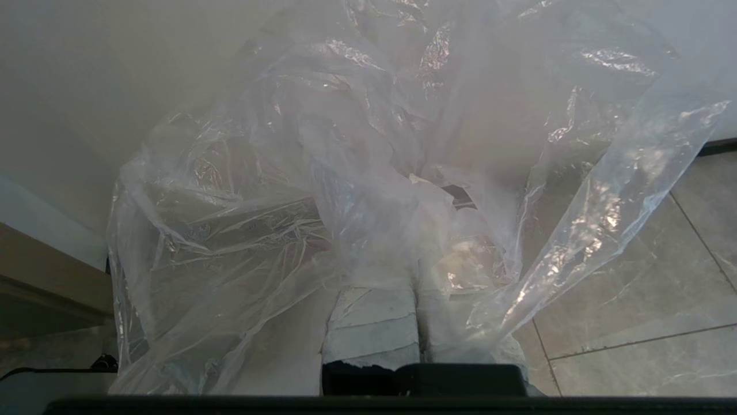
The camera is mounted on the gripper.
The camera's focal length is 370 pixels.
Operator: Please tell me whether the surface at x=116, y=19 or the surface at x=97, y=237 is farther from the camera.
Robot: surface at x=97, y=237
Operator: Need depth of the surface at x=103, y=349 from the camera. Measure in inches. Leave out the unit.
Robot: 27
Operator: When you look at this picture and think about how far things are from the camera, which would you say is nearer, the surface at x=577, y=385 or the surface at x=683, y=219?
Robot: surface at x=577, y=385
Operator: Distance of the surface at x=589, y=304 from the lens? Measure in inches. Leave out the unit.
Robot: 27
Operator: Estimate the camera's range to the surface at x=699, y=366. Measure in inches. Leave out the unit.
Robot: 25
Operator: Tell me how far it is between the surface at x=97, y=237 and the surface at x=577, y=385. Measure in inches. Leave out the unit.
Robot: 36
